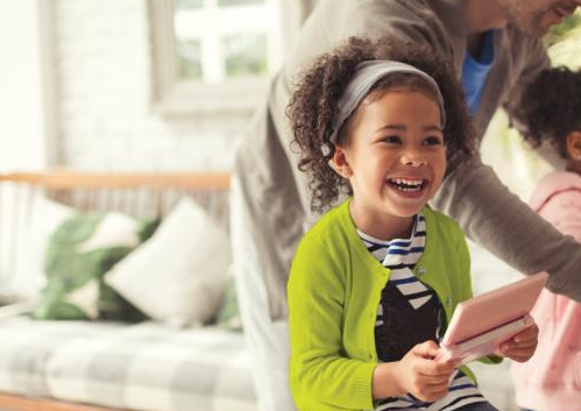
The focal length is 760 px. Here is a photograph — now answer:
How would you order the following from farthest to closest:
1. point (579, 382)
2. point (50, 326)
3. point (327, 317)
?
point (50, 326) > point (579, 382) > point (327, 317)

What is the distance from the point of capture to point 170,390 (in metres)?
2.43

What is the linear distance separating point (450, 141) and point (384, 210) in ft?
0.61

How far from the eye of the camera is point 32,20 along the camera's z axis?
3.55 meters

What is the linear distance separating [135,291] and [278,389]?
164 cm

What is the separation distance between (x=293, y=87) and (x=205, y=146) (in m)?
2.10

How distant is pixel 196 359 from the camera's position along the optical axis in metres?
2.45

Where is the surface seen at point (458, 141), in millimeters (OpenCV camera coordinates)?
(248, -95, 1118)

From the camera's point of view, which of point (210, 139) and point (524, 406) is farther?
point (210, 139)

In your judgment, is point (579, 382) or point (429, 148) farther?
point (579, 382)

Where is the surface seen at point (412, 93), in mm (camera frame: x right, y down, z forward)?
(160, -146, 991)

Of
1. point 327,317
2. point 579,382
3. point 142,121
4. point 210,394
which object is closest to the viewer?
point 327,317

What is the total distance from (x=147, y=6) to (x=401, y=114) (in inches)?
102

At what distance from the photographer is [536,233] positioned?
3.70ft

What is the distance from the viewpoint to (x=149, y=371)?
2.46 metres

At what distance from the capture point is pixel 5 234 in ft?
11.7

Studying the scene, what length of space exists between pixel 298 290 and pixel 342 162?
0.66 ft

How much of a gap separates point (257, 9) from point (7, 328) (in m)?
1.60

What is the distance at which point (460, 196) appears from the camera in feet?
3.82

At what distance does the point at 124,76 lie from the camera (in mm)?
3485

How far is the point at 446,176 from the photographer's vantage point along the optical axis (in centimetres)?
116

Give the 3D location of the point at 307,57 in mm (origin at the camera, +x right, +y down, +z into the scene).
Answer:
(31, -261, 1336)

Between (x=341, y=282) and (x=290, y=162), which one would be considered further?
(x=290, y=162)
